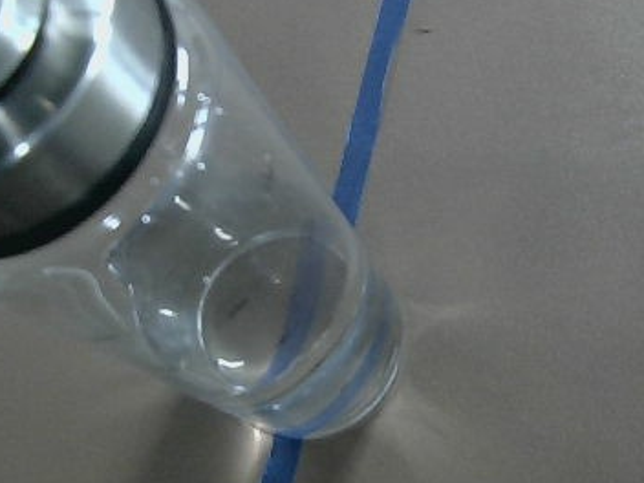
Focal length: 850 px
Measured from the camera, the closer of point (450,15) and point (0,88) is point (0,88).
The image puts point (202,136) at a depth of 12.6 centimetres.
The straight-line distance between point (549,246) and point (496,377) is 4.2 centimetres.
